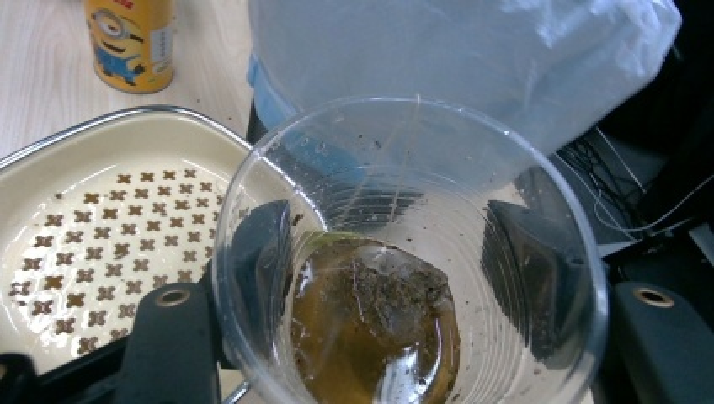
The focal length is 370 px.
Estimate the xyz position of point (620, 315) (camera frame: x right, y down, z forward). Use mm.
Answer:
(48, 20, 66)

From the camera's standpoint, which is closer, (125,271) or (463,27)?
(463,27)

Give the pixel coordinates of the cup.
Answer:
(404, 251)

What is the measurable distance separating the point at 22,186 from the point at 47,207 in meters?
0.01

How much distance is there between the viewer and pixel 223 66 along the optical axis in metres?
0.41

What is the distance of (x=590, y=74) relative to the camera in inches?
6.16

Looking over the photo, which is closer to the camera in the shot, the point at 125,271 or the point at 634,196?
the point at 125,271

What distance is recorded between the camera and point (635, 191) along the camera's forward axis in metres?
2.00

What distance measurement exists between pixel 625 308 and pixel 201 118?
20.8cm

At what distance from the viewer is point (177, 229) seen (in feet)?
0.64

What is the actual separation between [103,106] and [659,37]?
1.302 feet

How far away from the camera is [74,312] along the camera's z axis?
0.16 meters

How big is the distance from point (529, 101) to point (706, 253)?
1.99 m

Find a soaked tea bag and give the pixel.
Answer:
(371, 324)

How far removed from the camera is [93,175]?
189 mm

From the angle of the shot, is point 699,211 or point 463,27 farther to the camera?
point 699,211

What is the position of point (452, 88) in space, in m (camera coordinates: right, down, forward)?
(0.045, -0.053, 0.168)

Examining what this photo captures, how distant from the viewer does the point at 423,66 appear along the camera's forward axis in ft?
0.54

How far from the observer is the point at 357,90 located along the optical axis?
19.0cm
